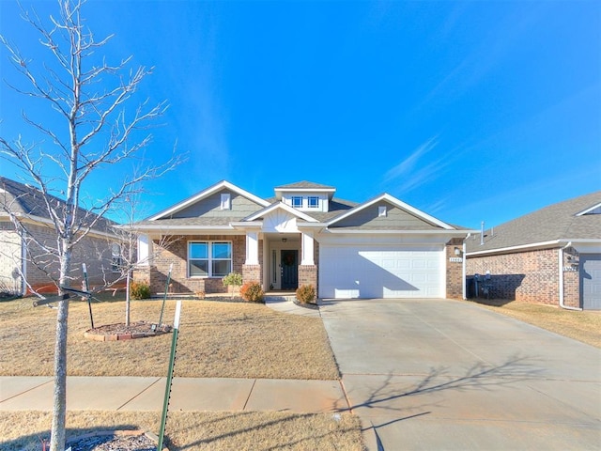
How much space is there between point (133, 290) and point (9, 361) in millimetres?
6617

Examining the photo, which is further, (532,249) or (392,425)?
(532,249)

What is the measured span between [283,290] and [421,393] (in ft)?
35.2

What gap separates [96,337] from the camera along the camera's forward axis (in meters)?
6.55

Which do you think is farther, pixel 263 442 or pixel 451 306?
pixel 451 306

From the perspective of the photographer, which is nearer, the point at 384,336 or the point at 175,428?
the point at 175,428

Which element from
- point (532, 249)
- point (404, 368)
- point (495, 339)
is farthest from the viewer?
point (532, 249)

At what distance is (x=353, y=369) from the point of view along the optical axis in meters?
5.29

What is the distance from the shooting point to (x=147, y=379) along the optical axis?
4.71 m

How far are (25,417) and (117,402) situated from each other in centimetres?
93

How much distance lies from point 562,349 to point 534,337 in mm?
863

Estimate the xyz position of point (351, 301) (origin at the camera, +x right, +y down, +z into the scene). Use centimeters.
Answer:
(216, 318, 1266)

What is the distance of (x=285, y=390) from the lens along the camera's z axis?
433cm

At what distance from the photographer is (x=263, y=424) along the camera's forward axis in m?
3.40

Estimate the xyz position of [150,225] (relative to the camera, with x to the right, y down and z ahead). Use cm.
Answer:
(-646, 2, 1297)

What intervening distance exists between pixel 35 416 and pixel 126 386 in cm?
105

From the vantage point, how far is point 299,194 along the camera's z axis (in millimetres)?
16859

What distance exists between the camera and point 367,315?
9.93 m

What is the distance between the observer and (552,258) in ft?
43.4

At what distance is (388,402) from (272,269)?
1187 cm

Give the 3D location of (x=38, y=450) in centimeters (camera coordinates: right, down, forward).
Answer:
(-256, 219, 293)

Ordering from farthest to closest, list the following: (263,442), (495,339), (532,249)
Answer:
(532,249)
(495,339)
(263,442)

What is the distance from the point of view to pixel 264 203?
47.6 ft
